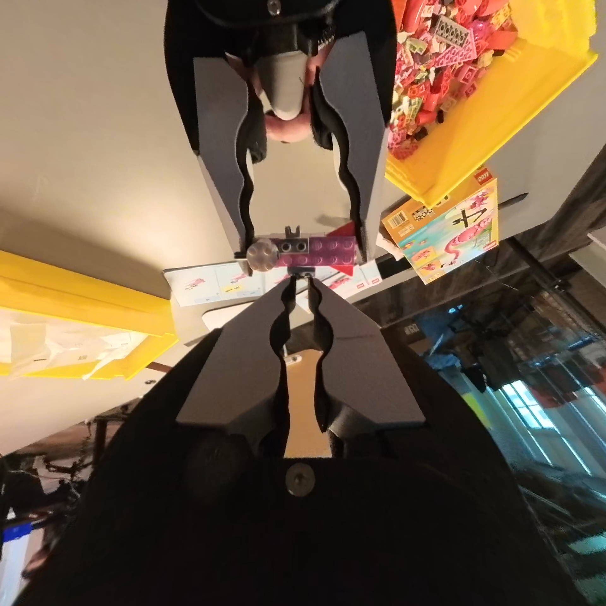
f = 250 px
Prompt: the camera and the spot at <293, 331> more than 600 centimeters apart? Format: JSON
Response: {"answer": false}

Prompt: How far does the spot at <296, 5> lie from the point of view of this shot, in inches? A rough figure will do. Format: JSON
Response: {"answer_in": 4}

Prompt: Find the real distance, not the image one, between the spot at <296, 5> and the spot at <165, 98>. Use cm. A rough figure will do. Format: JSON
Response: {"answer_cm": 25}

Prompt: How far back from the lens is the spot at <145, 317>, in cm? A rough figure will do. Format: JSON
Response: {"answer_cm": 48}

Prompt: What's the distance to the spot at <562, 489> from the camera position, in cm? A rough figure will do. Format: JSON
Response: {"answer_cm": 409}

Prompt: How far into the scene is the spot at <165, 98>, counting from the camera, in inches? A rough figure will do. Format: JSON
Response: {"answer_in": 11}

